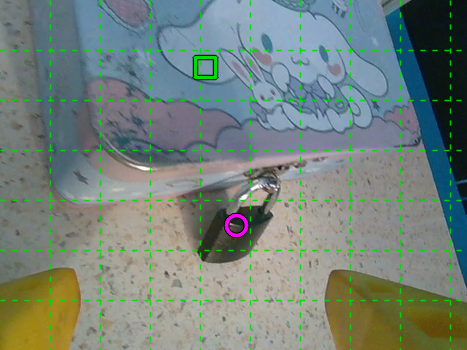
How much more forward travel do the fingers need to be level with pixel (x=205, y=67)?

Approx. 4.4 centimeters

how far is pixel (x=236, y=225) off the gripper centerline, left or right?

1.6 centimeters right

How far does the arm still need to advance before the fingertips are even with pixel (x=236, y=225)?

Approx. 6.1 centimeters

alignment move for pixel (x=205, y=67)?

0.1 centimeters right and 5.0 centimeters up

